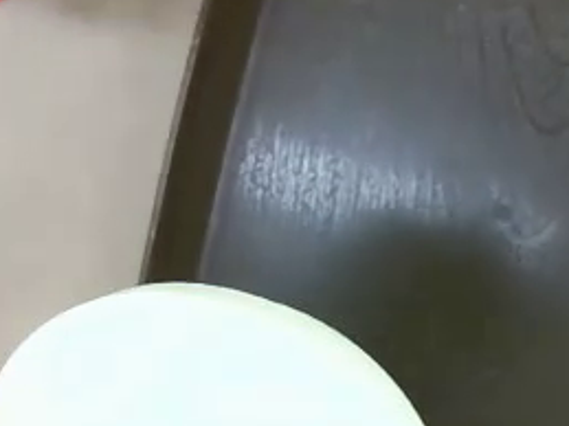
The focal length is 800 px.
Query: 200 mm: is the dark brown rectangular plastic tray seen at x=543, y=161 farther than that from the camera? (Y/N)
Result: Y
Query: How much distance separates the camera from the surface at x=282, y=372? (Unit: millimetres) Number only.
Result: 160
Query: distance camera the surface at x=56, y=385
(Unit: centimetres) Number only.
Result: 16.9
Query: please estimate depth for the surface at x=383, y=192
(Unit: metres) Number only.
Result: 0.345
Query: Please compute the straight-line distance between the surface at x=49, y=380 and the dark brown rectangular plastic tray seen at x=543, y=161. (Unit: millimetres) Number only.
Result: 237
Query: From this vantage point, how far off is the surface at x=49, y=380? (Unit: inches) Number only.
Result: 6.7
